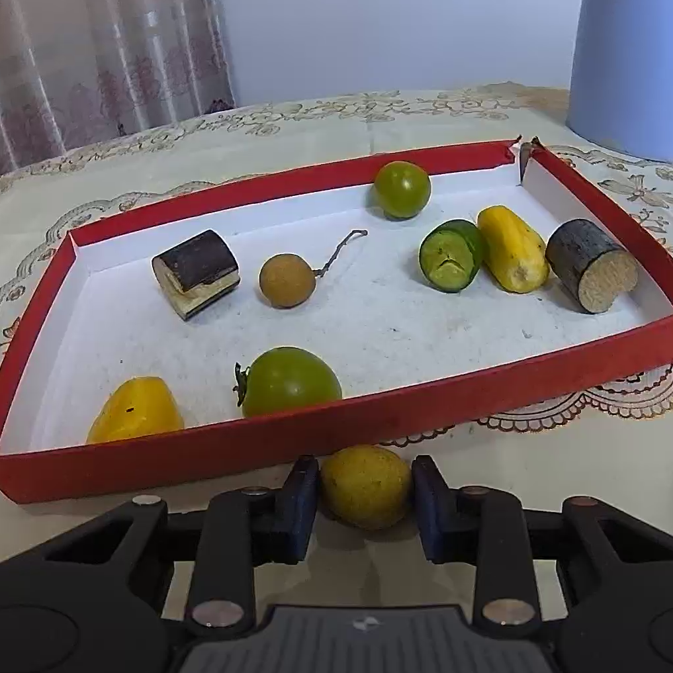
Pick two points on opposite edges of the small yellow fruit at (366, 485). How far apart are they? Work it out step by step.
Physical size ≈ 2.6 cm
Edge pixels: (366, 445), (366, 531)
Size in the image = 531 − 445 = 86 px
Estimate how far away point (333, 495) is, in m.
0.141
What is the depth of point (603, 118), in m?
0.393
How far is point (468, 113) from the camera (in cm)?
47.5
